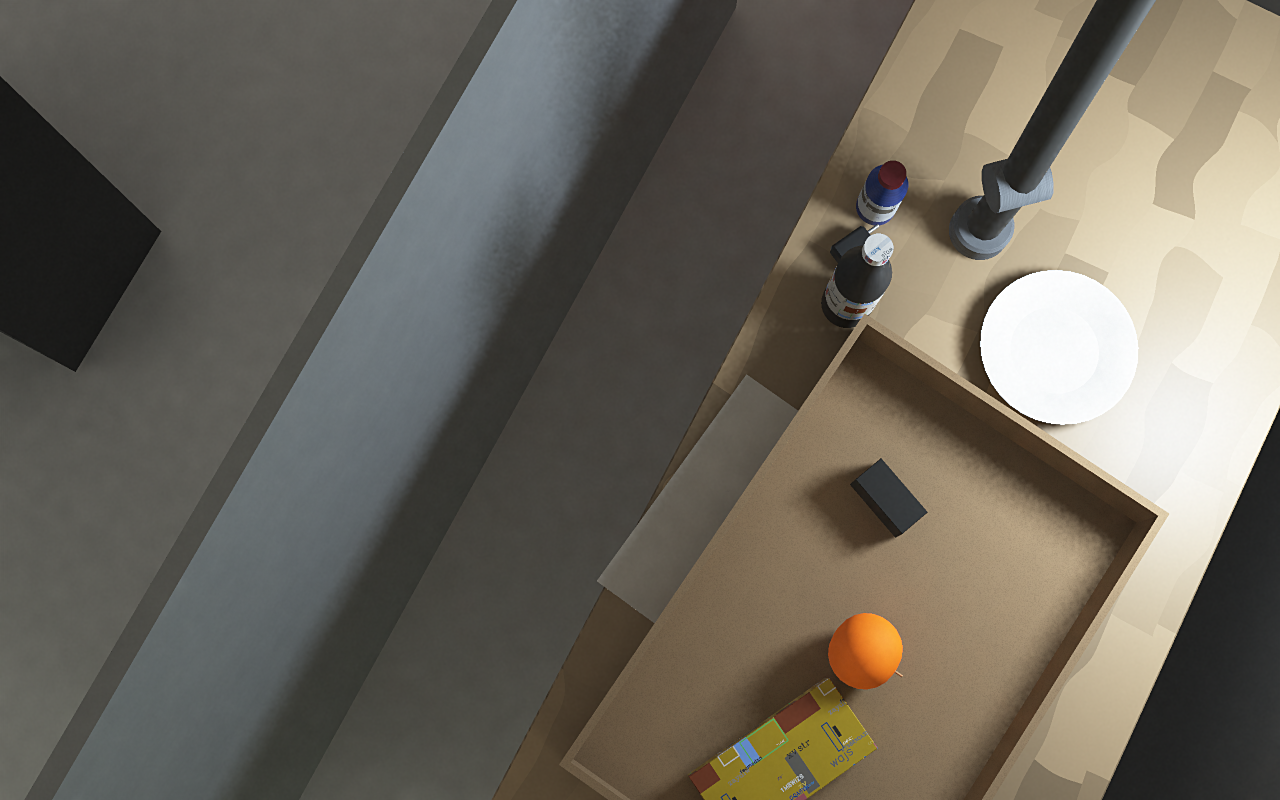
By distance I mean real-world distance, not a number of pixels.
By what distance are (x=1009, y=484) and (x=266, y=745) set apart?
3.224 ft

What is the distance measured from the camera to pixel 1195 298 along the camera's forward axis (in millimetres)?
1767

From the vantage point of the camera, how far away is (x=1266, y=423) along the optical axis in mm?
1740

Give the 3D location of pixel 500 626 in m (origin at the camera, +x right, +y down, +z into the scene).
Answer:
(-0.223, 0.363, 2.391)

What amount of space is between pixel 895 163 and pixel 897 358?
0.223 metres

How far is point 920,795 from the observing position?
5.433ft

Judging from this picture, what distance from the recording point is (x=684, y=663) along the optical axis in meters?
1.680

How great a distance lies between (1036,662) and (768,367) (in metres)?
0.451

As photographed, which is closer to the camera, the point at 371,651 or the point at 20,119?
the point at 20,119

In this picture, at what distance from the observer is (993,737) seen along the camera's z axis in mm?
1668

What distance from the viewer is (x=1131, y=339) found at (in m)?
1.735

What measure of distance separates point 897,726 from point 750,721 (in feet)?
0.539

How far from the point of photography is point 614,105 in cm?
200.3

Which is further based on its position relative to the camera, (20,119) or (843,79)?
(843,79)

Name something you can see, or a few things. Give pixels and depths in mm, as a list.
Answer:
- plate (1059, 347): 1750 mm
- bottle (882, 193): 1688 mm

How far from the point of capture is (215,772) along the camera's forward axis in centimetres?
171.2

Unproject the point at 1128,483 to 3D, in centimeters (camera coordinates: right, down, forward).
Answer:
(56.4, 9.6, 172.5)
